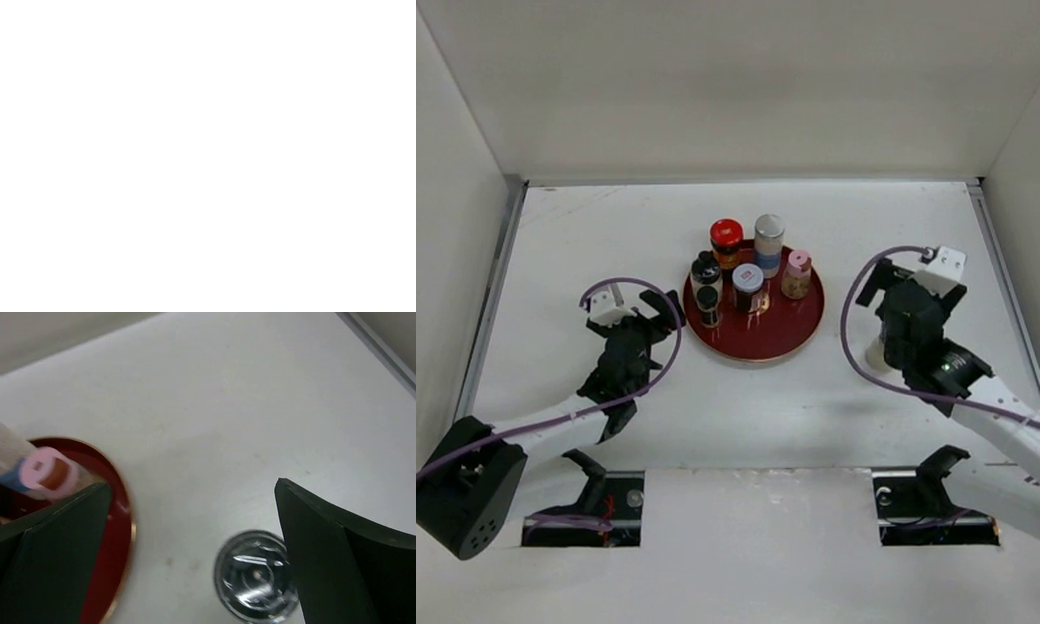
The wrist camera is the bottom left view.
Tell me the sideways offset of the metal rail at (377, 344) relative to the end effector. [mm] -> Should be 282 mm right.
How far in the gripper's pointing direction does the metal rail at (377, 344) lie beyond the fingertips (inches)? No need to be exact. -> Still 13 in.
